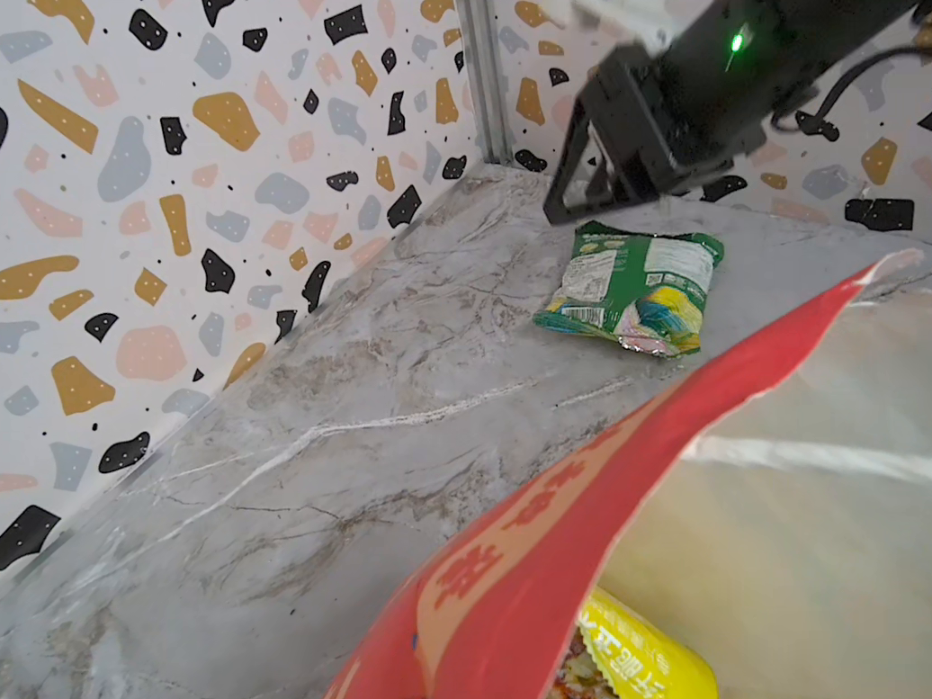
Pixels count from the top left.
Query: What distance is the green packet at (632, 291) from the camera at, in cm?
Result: 49.5 cm
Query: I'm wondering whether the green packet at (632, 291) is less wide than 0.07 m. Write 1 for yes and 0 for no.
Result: 0
